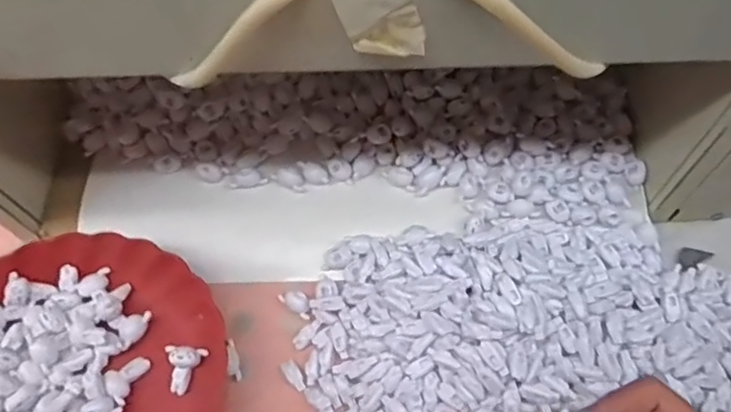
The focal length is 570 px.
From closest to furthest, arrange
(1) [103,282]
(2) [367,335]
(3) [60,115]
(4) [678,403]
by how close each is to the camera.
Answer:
(4) [678,403]
(2) [367,335]
(1) [103,282]
(3) [60,115]

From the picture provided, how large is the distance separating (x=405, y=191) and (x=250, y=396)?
22.1cm

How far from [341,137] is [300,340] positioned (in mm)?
191

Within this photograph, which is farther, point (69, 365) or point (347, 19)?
point (69, 365)

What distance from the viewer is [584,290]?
0.441 m

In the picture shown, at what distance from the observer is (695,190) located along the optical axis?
18.49 inches

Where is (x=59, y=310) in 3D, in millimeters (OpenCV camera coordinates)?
(-249, 86, 483)

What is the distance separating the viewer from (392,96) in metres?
0.554

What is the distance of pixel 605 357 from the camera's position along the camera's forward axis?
0.415m

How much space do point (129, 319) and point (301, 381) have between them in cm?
15.4

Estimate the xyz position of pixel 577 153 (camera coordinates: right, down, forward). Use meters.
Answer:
(0.199, -0.049, 0.525)

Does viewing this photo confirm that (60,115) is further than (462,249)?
Yes

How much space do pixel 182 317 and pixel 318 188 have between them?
0.161m

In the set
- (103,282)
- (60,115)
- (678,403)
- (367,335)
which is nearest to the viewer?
(678,403)

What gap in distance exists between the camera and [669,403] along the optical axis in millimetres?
288

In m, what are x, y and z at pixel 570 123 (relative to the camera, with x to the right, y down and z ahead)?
(0.195, -0.078, 0.535)

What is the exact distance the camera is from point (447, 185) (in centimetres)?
51.8

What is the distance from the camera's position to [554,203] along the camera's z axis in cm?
49.9

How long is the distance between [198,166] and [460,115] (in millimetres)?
247

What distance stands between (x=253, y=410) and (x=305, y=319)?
0.268 feet

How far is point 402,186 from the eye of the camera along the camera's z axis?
525 mm

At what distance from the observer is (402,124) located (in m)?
0.537
